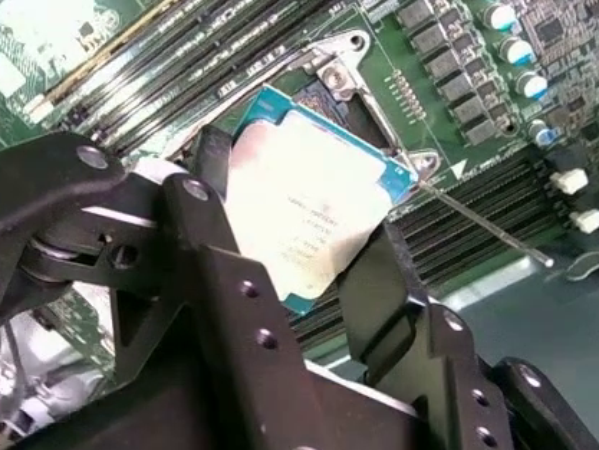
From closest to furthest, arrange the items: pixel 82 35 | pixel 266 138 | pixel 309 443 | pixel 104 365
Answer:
pixel 309 443 → pixel 266 138 → pixel 82 35 → pixel 104 365

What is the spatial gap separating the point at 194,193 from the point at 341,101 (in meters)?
0.12

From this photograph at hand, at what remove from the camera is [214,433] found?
0.233 feet

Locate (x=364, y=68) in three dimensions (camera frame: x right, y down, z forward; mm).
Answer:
(23, -58, 215)

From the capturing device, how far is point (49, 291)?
99 mm

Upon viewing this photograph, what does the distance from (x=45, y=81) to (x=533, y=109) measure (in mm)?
187

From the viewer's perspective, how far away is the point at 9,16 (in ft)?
0.66

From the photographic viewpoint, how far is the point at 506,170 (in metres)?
0.23

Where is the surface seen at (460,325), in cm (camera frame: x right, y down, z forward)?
(3.5, 2.2, 12.8)

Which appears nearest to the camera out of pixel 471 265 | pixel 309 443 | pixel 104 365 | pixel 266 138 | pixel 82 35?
pixel 309 443

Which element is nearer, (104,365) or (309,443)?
(309,443)

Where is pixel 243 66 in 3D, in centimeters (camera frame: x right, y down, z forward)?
(-2.1, -5.8, 21.0)

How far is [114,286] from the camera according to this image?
108 mm

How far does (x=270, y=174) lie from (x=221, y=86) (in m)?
0.08

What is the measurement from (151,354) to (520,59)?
17.1 cm

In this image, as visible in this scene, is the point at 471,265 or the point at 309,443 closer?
the point at 309,443

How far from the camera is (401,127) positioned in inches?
8.91

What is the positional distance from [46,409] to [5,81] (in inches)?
7.72

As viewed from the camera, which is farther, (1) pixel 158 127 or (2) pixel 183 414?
(1) pixel 158 127

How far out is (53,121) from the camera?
0.21m

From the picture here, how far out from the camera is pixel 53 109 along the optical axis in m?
0.21

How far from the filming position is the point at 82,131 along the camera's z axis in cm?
21.6

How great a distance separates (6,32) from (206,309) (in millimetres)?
174
